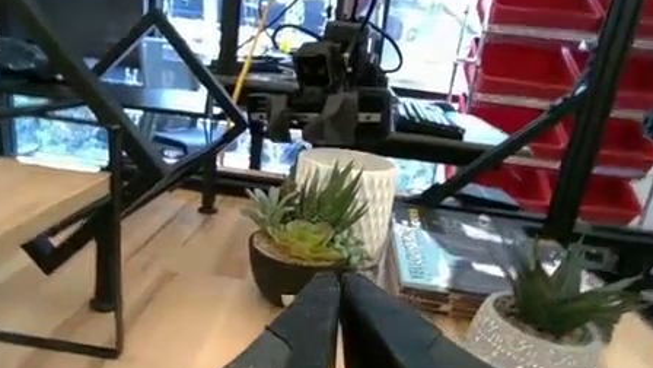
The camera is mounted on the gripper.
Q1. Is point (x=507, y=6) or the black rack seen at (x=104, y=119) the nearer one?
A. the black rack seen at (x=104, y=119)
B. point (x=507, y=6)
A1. A

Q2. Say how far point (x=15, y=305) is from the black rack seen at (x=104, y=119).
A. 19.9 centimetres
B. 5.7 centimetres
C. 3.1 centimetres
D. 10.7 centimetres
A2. A

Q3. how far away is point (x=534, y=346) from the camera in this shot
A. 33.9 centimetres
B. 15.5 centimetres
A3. A

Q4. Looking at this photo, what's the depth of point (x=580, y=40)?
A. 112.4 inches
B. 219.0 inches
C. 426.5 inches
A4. A

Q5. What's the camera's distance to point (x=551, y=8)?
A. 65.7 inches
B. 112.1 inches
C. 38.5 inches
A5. B

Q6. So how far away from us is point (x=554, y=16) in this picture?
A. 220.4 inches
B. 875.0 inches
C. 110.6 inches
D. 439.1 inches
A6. C

